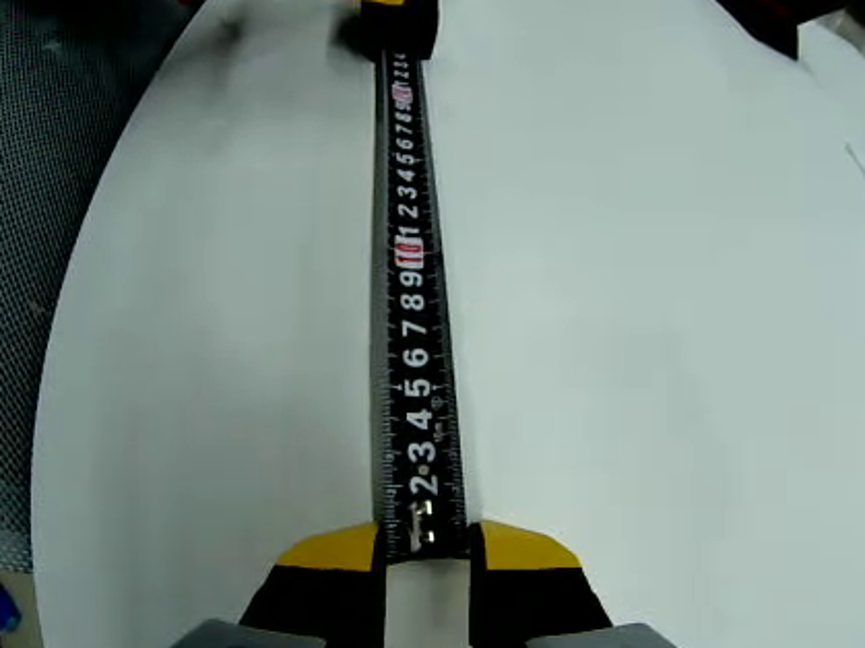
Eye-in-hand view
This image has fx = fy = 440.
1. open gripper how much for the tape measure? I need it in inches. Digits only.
0.9
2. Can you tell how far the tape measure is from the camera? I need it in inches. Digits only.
4.4
